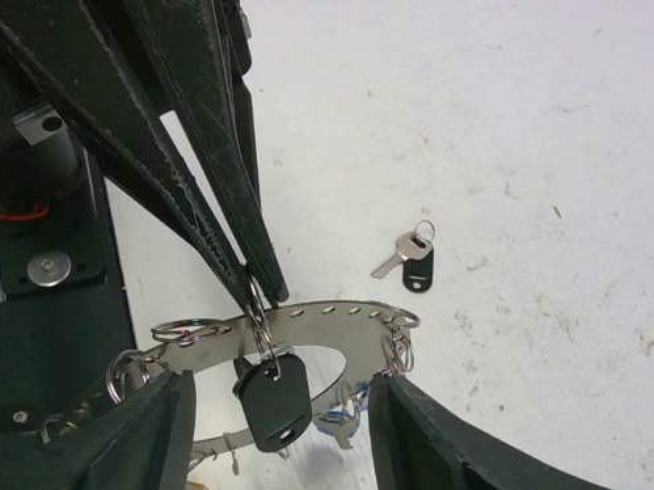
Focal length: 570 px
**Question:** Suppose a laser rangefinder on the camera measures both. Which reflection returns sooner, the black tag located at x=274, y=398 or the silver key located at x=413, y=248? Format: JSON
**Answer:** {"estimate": "the black tag"}

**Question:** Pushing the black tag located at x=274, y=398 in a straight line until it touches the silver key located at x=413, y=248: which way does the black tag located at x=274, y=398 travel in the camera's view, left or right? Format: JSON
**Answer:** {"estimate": "right"}

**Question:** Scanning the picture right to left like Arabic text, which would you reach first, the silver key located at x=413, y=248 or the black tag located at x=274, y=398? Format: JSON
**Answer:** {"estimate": "the silver key"}

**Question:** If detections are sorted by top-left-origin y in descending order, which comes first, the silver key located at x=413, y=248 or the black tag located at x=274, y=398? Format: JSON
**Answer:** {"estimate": "the black tag"}

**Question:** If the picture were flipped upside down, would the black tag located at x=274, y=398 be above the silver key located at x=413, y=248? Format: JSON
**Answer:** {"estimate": "yes"}

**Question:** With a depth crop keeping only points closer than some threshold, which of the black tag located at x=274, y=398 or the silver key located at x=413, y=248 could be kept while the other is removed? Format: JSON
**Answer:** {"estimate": "the black tag"}

